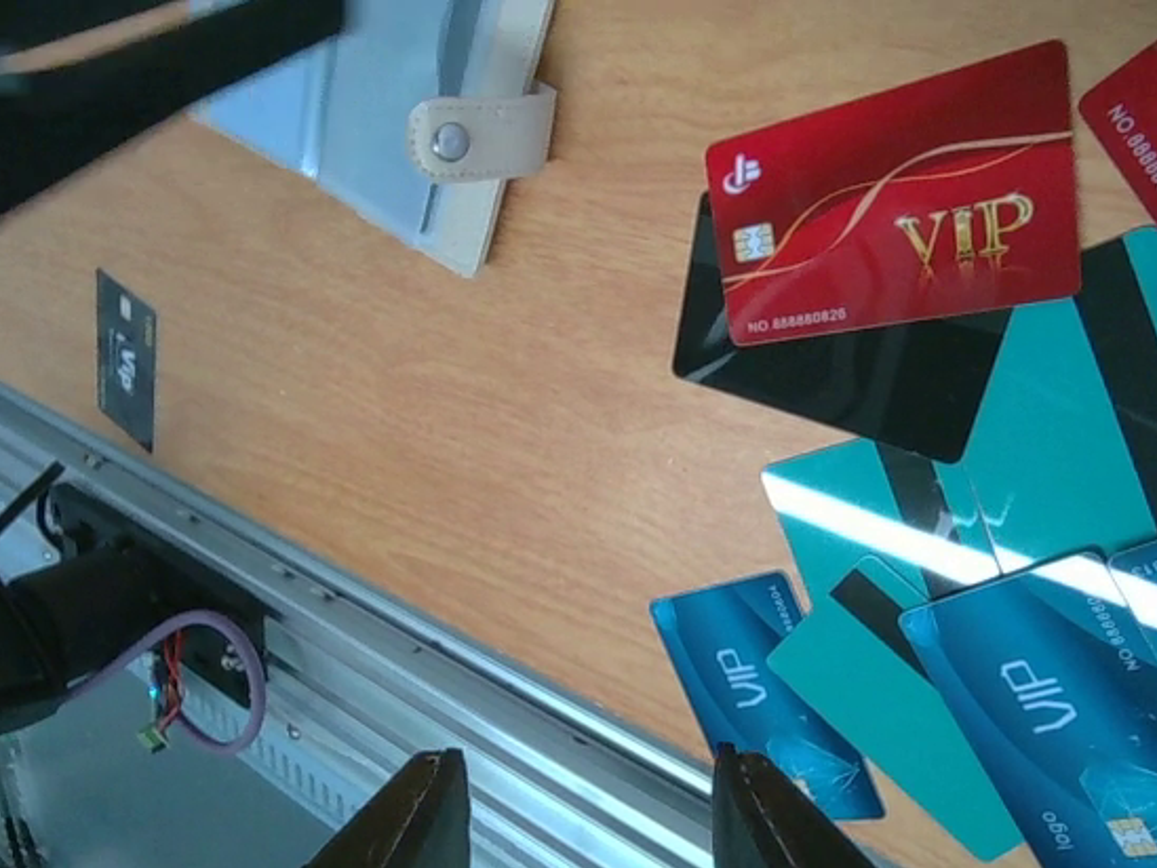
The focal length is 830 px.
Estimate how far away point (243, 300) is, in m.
0.358
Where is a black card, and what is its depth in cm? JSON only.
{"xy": [900, 384], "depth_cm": 21.1}
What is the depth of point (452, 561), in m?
0.333
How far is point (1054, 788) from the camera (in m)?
0.219
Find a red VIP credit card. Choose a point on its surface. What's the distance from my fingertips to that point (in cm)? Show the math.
Where the fingertips would meet: at (589, 793), depth ≈ 9.5 cm
Red VIP credit card: at (915, 201), depth ≈ 19.6 cm
Forward = object depth − fingertip depth = 19.6 − 9.5 = 10.1 cm
Right of the fingertips ≈ 7.8 cm
Down from the fingertips ≈ -10.5 cm
Total distance = √(forward² + right² + down²) = √(10.1² + 7.8² + (-10.5)²) = 16.5 cm
